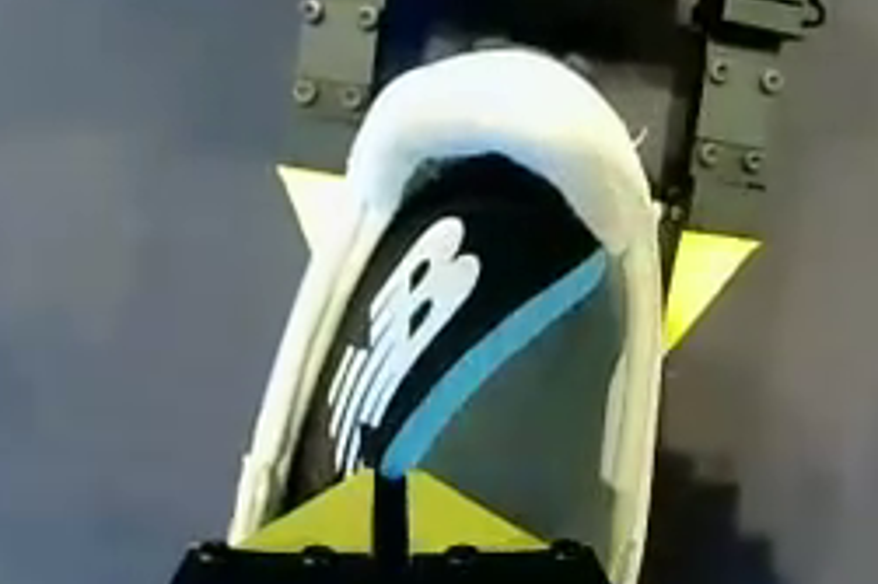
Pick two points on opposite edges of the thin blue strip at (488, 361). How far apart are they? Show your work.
Real size ≈ 4.8 cm
Edges: (383, 465), (600, 252)
Size in the image = sqrt((600 - 383)^2 + (465 - 252)^2) = 304 px
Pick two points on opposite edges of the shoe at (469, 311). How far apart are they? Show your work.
Real size ≈ 6.5 cm
Edges: (304, 283), (659, 343)
Size in the image = sqrt((659 - 304)^2 + (343 - 283)^2) = 360 px
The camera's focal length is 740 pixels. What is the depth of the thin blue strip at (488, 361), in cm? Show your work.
Distance = focal length * real size / size in the image = 740 * 4.8 / 304 = 11.7 cm
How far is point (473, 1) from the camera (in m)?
0.232
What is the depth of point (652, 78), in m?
0.217
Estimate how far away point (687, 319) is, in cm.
17.4
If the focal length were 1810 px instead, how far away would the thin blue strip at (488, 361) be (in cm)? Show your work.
Distance = focal length * real size / size in the image = 1810 * 4.8 / 304 = 28.6 cm
